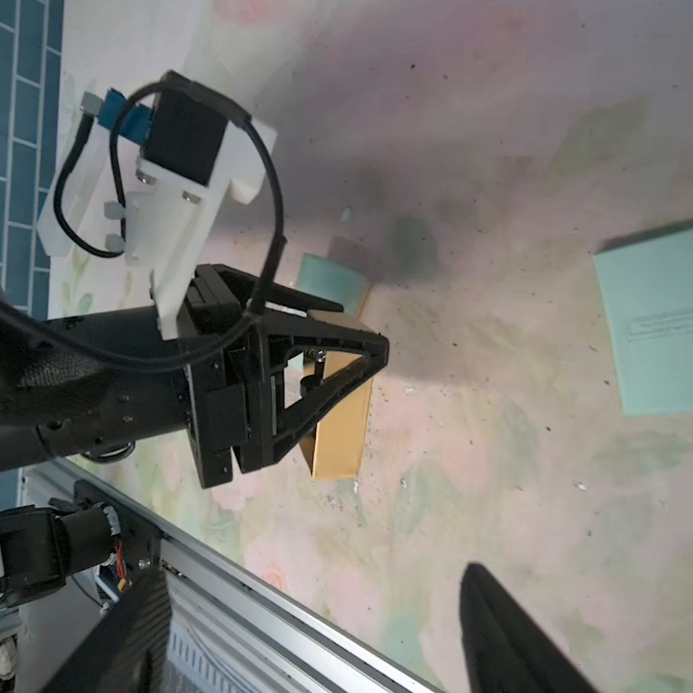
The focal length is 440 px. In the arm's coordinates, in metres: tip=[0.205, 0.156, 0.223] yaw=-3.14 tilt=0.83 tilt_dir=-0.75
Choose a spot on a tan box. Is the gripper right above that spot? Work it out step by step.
Tan box: at (332, 447)
Spot straight below the gripper: (532, 445)
Offset right in the picture ≈ -0.069 m
Offset up in the picture ≈ 0.004 m
Picture right, in the arm's axes = (cos(yaw), sin(yaw)) = (cos(-3.14), sin(-3.14)) = (-1.000, -0.002)
Picture up, in the arm's axes = (-sin(yaw), cos(yaw)) = (0.002, -1.000)
Move = offset right × picture right + offset up × picture up = -0.069 × (-1.000, -0.002) + 0.004 × (0.002, -1.000) = (0.069, -0.004) m
Target = tip + move = (0.205, 0.156) + (0.069, -0.004) = (0.274, 0.152) m
Length of the move = √(0.069² + (-0.004)²) = 0.069 m
Lined up (within 0.02 m)? 0.069 ≥ 0.02, so no
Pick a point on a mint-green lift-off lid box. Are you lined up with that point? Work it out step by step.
Mint-green lift-off lid box: at (682, 365)
Spot straight below the gripper: (532, 445)
Offset right in the picture ≈ 0.069 m
Offset up in the picture ≈ 0.045 m
Picture right, in the arm's axes = (cos(yaw), sin(yaw)) = (cos(-3.14), sin(-3.14)) = (-1.000, -0.002)
Picture up, in the arm's axes = (-sin(yaw), cos(yaw)) = (0.002, -1.000)
Move = offset right × picture right + offset up × picture up = 0.069 × (-1.000, -0.002) + 0.045 × (0.002, -1.000) = (-0.069, -0.045) m
Target = tip + move = (0.205, 0.156) + (-0.069, -0.045) = (0.136, 0.111) m
Length of the move = √((-0.069)² + (-0.045)²) = 0.082 m
Lined up (within 0.02 m)? 0.082 ≥ 0.02, so no
